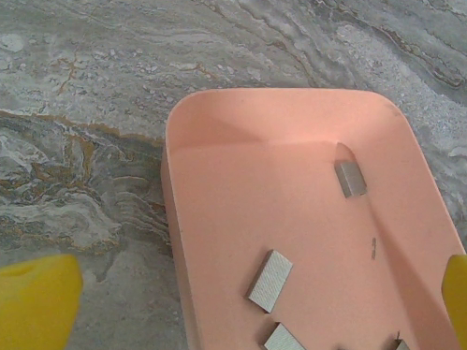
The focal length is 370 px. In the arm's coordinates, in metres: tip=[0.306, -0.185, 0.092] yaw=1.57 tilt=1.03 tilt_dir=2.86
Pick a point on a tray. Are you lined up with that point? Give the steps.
Tray: at (169, 194)
Where the gripper would land if lowered vertically: (186, 303)
Gap right in the image ≈ -0.018 m
Gap up in the image ≈ 0.034 m
Image right, in the arm's axes = (cos(yaw), sin(yaw)) = (cos(1.57), sin(1.57)) = (0.001, 1.000)
Image up, in the arm's axes = (-sin(yaw), cos(yaw)) = (-1.000, 0.001)
Move = gap right * image right + gap up * image up = -0.018 * (0.001, 1.000) + 0.034 * (-1.000, 0.001) = (-0.034, -0.018) m
Target = tip + move = (0.306, -0.185) + (-0.034, -0.018) = (0.272, -0.203) m
Length of the move = sqrt((-0.034)^2 + (-0.018)^2) = 0.038 m
Lined up (within 0.02 m)? 0.038 >= 0.02, so no
